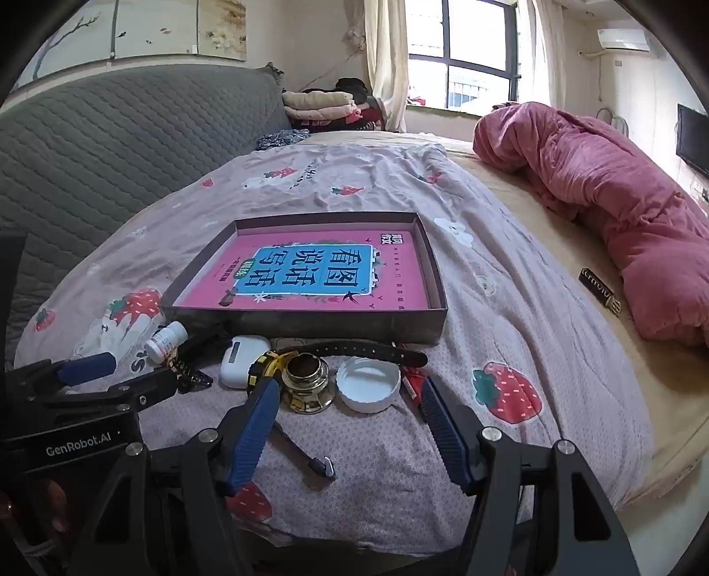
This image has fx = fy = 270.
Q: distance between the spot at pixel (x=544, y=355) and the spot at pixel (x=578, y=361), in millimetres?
I'd say 50 millimetres.
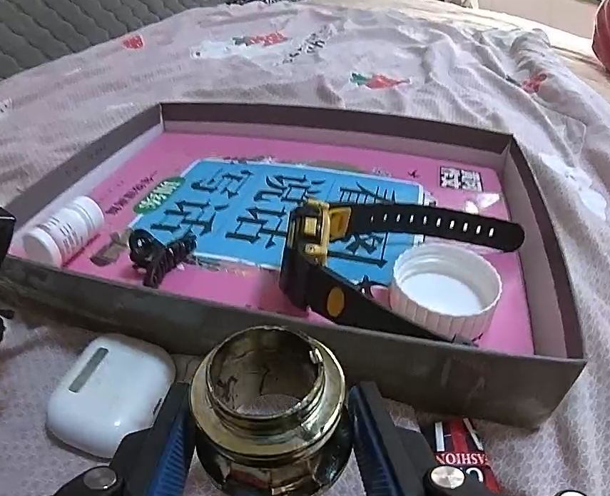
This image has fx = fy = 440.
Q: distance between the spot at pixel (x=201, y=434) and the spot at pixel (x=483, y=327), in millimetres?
I'd say 128 millimetres.
